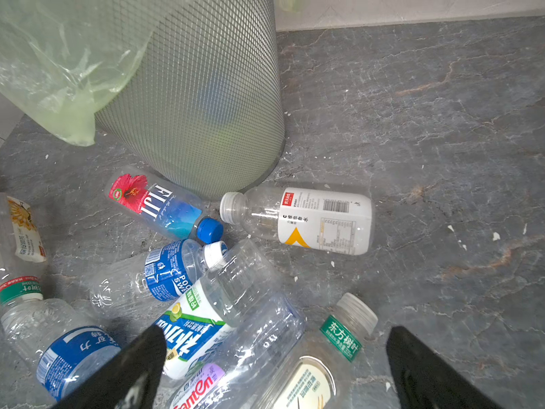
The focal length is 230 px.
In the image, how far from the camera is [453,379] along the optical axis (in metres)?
0.063

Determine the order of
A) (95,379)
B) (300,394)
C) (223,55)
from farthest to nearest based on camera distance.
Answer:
(300,394) > (223,55) > (95,379)

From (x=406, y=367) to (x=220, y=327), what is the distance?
0.640 ft

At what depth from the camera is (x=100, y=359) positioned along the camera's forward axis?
0.873ft

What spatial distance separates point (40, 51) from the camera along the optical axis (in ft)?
0.440

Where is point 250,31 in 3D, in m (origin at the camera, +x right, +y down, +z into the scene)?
(-0.017, -0.132, 0.189)

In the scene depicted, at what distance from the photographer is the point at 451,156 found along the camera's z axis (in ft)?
1.037

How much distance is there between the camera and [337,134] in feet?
1.198

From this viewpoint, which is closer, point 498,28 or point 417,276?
point 417,276

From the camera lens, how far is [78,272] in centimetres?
36.1

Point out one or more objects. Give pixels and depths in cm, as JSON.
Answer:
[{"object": "green-labelled bottle", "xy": [339, 342], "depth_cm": 22.5}]

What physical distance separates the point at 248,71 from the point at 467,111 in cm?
34.4

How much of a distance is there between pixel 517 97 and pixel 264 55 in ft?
1.285

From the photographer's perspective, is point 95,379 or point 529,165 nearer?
point 95,379

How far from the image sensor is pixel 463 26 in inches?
15.73

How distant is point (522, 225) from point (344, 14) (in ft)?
1.488

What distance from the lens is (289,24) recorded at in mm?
479

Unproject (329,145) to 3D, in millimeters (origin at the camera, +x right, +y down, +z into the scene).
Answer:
(91, -87, 360)
